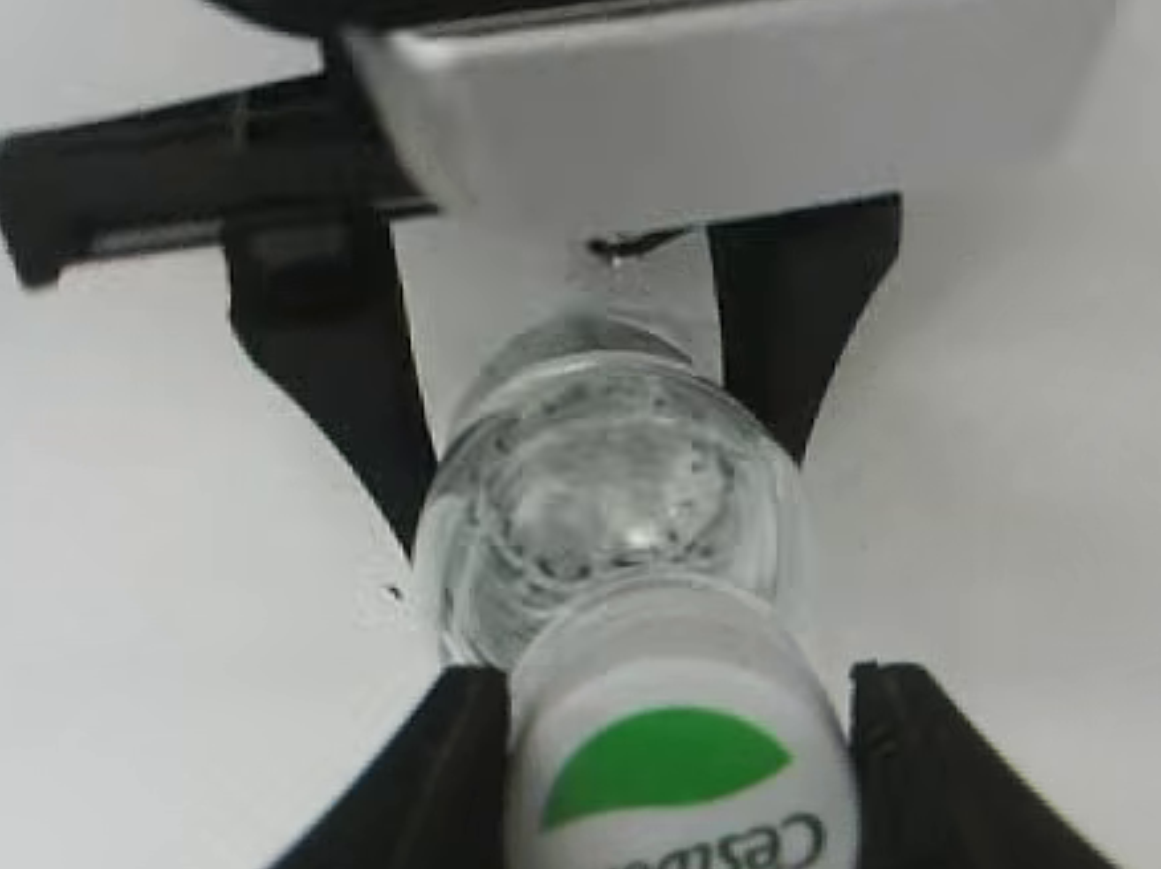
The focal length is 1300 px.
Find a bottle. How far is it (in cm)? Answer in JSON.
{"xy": [613, 544], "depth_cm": 16.6}
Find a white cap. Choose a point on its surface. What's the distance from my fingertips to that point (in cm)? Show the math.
Where the fingertips would meet: pixel (685, 770), depth ≈ 12.1 cm
White cap: pixel (682, 785), depth ≈ 10.5 cm
Ahead = object depth − fingertip depth = 10.5 − 12.1 = -1.6 cm
Right of the fingertips ≈ 0.0 cm
Down from the fingertips ≈ -0.2 cm
Distance = √(ahead² + right² + down²) = √((-1.6)² + 0.0² + (-0.2)²) = 1.6 cm
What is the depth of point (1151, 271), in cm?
28.9
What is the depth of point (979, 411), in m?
0.290
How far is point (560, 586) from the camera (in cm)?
16.7
